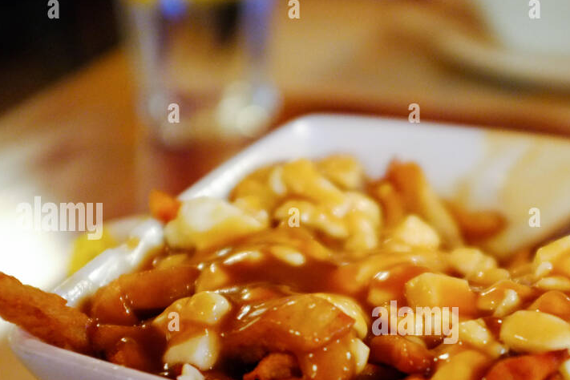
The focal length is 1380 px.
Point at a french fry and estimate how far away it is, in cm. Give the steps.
Position in the image: (290, 325)
Endpoints: (224, 337), (353, 318)
Apparent size = √((353 − 224)² + (337 − 318)²) = 130 px
Actual size ≈ 3.3 cm
Depth = focal length × actual size ÷ apparent size = 1380 × 3.3 ÷ 130 = 35.0 cm
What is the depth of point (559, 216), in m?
0.47
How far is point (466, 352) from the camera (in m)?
0.34
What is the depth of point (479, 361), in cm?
33.9
